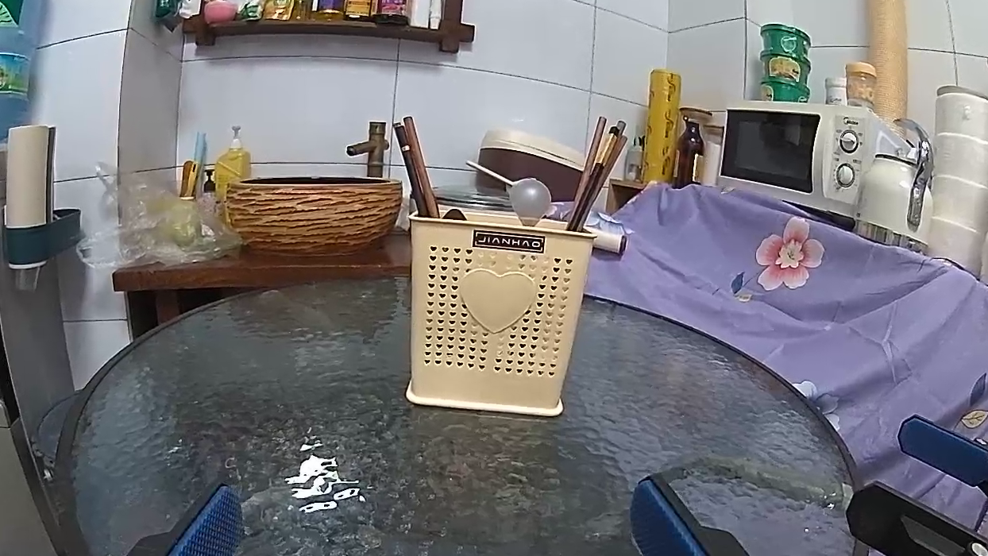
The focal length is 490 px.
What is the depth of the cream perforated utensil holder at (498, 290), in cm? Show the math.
True span ~ 13.2 cm
Opposite edges: (411, 304), (577, 319)
Span in the image = sqrt((577 - 411)**2 + (319 - 304)**2) = 167 px
Distance = focal length * true span / span in the image = 490 * 13.2 / 167 = 38.7 cm
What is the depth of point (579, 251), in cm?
35.1
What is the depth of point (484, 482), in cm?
31.7
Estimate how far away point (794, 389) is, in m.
0.48
